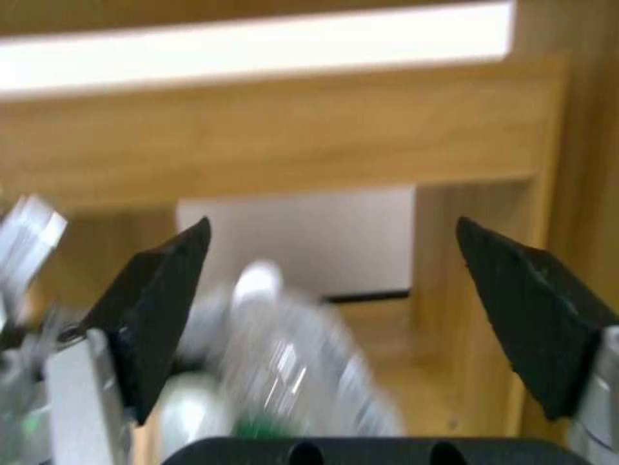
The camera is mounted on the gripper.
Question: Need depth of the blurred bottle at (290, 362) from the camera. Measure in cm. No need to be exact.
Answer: 22

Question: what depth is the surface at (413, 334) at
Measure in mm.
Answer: 671

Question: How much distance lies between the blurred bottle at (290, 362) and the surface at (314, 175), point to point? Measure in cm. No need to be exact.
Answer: 15

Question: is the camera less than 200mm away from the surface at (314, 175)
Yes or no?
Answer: No

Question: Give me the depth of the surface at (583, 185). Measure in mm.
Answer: 378

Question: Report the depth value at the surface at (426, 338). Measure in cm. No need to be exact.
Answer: 65

